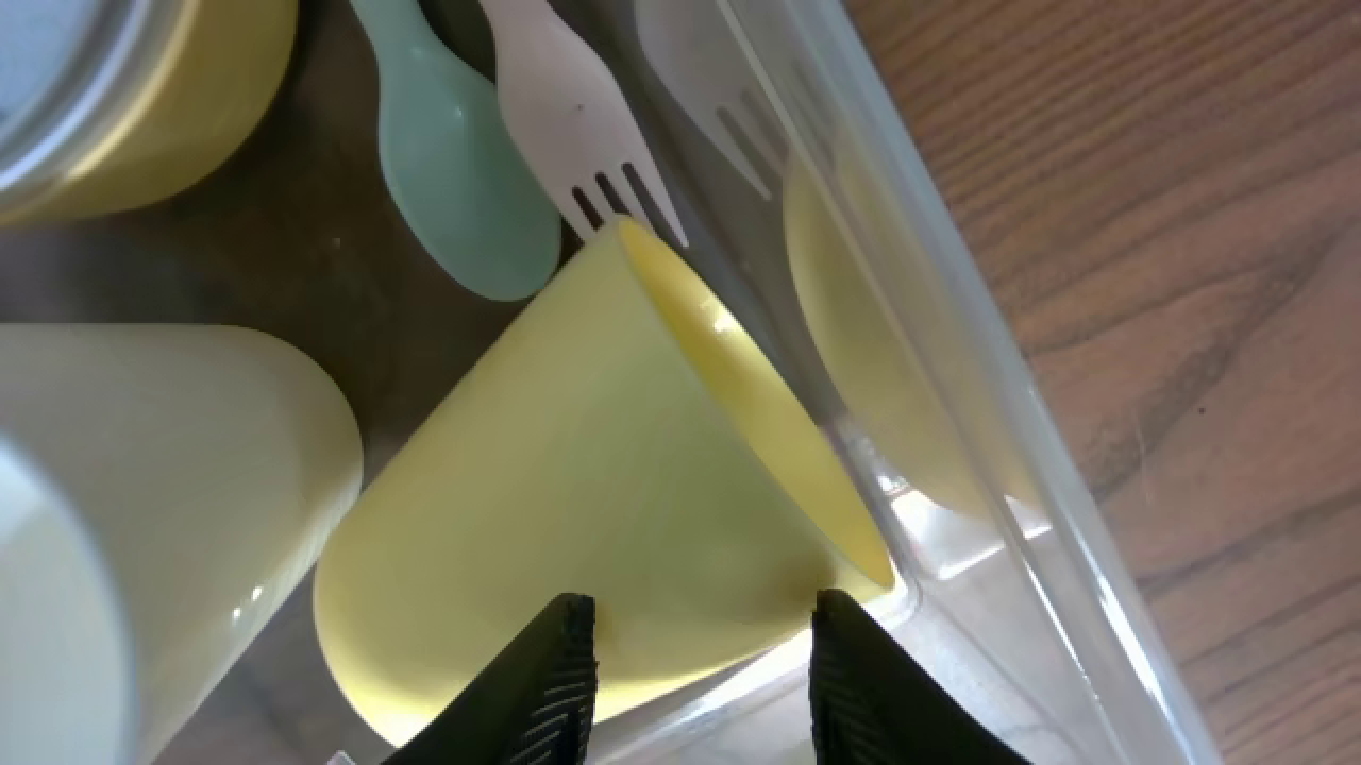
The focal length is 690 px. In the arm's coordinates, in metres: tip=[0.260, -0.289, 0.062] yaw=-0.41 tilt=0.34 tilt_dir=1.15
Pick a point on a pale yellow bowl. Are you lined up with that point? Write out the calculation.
Pale yellow bowl: pixel (617, 474)
Spot straight below the gripper: (680, 491)
Gap right in the picture: about -0.009 m
Gap up in the picture: about 0.020 m
Picture right, in the arm's axes = (cos(yaw), sin(yaw)) = (cos(-0.41), sin(-0.41)) = (0.917, -0.399)
Picture up, in the arm's axes = (-sin(yaw), cos(yaw)) = (0.399, 0.917)
Move = gap right * picture right + gap up * picture up = -0.009 * (0.917, -0.399) + 0.020 * (0.399, 0.917) = (0.000, 0.022) m
Goal = tip + move = (0.260, -0.289) + (0.000, 0.022) = (0.260, -0.267) m
Length of the move = sqrt(0.000^2 + 0.022^2) = 0.022 m
Lined up (within 0.02 m)? 0.022 >= 0.02, so no
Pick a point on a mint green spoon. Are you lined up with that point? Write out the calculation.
Mint green spoon: pixel (475, 205)
Spot straight below the gripper: (680, 491)
Gap right in the picture: about -0.044 m
Gap up in the picture: about 0.065 m
Picture right, in the arm's axes = (cos(yaw), sin(yaw)) = (cos(-0.41), sin(-0.41)) = (0.917, -0.399)
Picture up, in the arm's axes = (-sin(yaw), cos(yaw)) = (0.399, 0.917)
Move = gap right * picture right + gap up * picture up = -0.044 * (0.917, -0.399) + 0.065 * (0.399, 0.917) = (-0.014, 0.077) m
Goal = tip + move = (0.260, -0.289) + (-0.014, 0.077) = (0.246, -0.212) m
Length of the move = sqrt((-0.014)^2 + 0.077^2) = 0.078 m
Lined up (within 0.02 m)? 0.078 >= 0.02, so no
